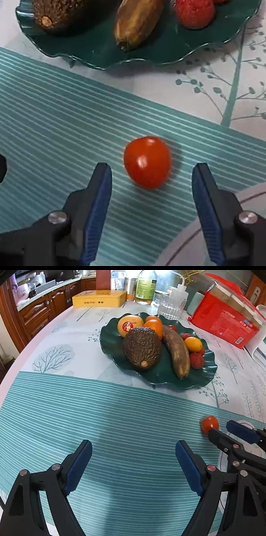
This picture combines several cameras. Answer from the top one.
teleop here, will the small red tomato at pixel (146,161) fit between the pads at 4.3 centimetres open?
A) Yes
B) No
-> A
depth of the dark green wavy plate at pixel (237,18)
A) 18.6 centimetres
B) 11.3 centimetres
-> A
